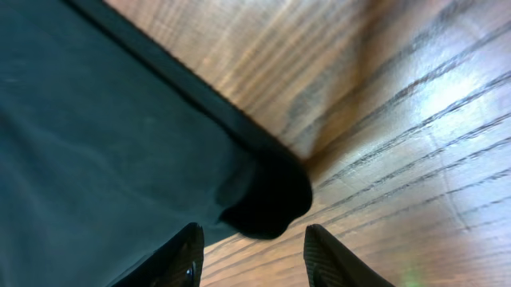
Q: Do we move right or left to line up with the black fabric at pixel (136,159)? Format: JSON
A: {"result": "left"}
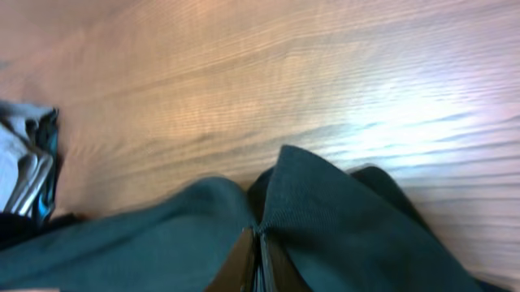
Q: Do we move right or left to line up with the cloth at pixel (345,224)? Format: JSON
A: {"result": "right"}
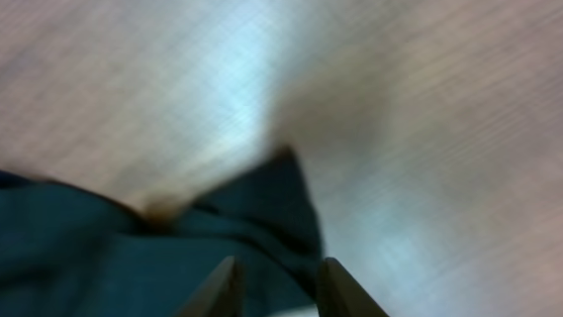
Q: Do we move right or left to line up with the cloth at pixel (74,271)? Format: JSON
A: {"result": "left"}
